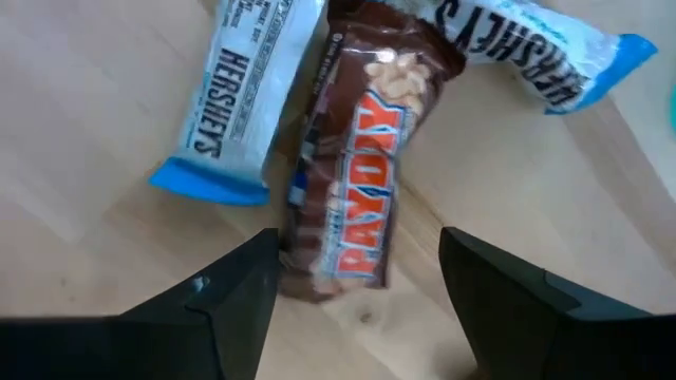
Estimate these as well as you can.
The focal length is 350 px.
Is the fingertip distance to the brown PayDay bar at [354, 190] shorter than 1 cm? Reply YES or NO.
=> NO
